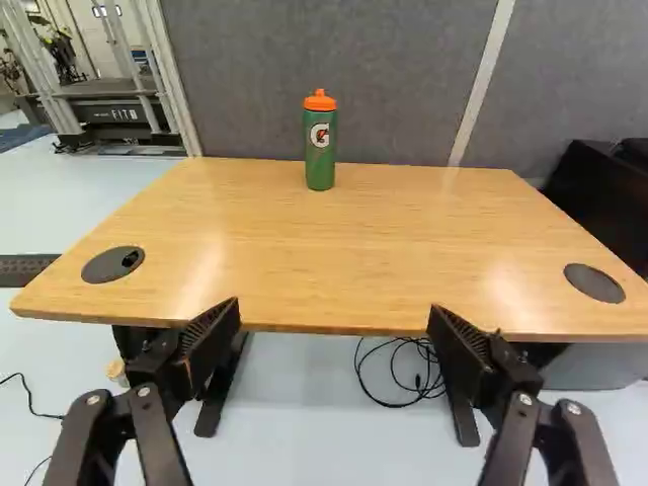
* **the green bottle seen at <319, 151> width (real):** 2.7 in
* **the gray partition seen at <334, 60> ↔ the wooden table seen at <305, 243> distance:** 20.7 in
* **nearer to lens (the green bottle seen at <319, 151> / the wooden table seen at <305, 243>):** the wooden table
